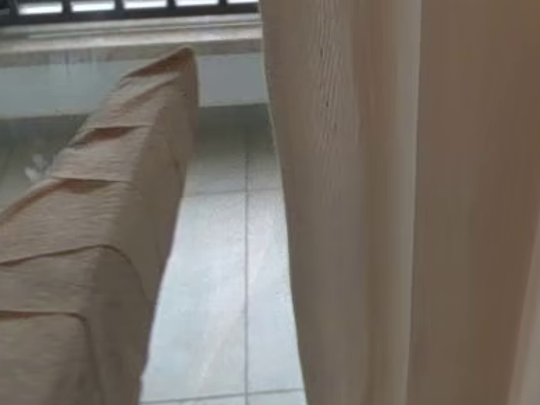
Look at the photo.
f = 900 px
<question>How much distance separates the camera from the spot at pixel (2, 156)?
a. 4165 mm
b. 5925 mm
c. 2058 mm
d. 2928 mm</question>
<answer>c. 2058 mm</answer>
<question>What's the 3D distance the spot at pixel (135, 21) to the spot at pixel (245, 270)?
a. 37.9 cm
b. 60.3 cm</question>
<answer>b. 60.3 cm</answer>
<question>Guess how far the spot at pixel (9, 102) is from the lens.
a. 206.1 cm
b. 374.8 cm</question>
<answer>a. 206.1 cm</answer>
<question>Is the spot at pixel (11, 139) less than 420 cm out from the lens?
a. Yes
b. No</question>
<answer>a. Yes</answer>
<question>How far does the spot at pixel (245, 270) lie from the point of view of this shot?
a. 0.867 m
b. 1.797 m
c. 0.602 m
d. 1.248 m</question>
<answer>b. 1.797 m</answer>
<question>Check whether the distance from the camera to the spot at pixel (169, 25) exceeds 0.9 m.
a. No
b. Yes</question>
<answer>b. Yes</answer>
